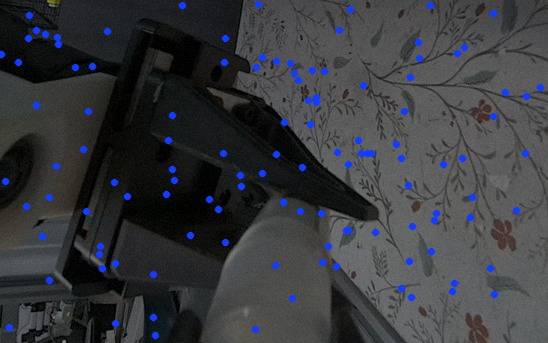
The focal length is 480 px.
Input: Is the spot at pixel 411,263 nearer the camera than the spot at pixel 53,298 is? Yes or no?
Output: Yes.
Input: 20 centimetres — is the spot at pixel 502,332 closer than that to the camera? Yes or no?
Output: No.
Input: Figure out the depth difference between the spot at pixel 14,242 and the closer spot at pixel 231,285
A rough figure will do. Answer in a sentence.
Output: The spot at pixel 14,242 sits 3 centimetres further back.
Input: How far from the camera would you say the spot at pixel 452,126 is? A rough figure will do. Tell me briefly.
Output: Close to 35 centimetres.
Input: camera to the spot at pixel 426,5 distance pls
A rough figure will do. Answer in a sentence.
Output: The spot at pixel 426,5 sits about 37 centimetres away.
